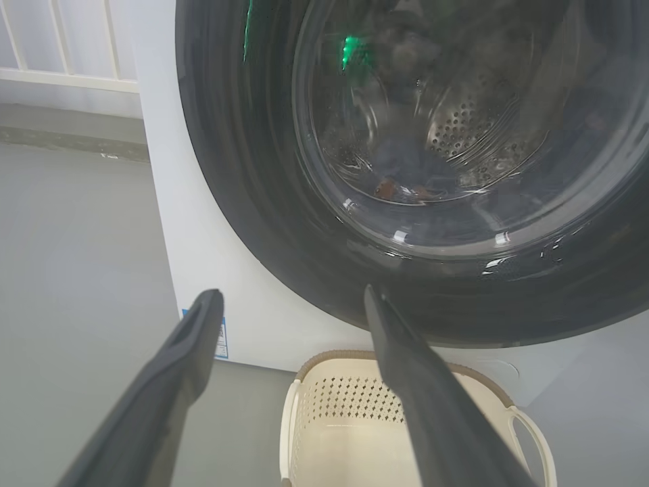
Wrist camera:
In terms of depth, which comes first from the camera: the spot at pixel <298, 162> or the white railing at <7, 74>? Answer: It looks like the spot at pixel <298, 162> is nearer.
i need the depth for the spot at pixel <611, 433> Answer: I'd estimate 62.5 cm.
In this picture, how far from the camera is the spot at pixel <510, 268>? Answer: It's 39.6 cm away.
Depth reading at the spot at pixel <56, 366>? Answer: It's about 47.4 cm away.
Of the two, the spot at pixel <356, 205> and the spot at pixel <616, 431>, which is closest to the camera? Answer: The spot at pixel <356, 205> is in front.
